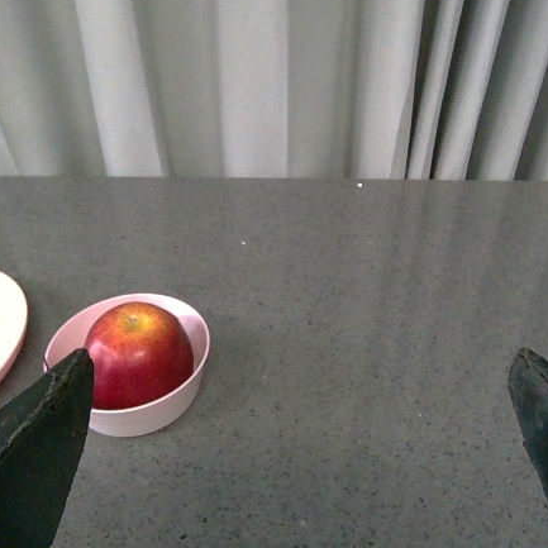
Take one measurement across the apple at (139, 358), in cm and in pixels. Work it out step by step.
True size ≈ 7.1 cm
Endpoints: (131, 301), (146, 403)
Apparent size = √((146 − 131)² + (403 − 301)²) = 103 px
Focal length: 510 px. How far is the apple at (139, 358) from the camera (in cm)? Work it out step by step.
Distance = focal length × true size ÷ apparent size = 510 × 7.1 ÷ 103 = 35.2 cm
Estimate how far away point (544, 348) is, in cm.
43.1
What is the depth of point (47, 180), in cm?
72.3
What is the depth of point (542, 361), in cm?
9.3
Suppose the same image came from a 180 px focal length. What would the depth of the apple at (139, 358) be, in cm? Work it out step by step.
Distance = focal length × true size ÷ apparent size = 180 × 7.1 ÷ 103 = 12.4 cm
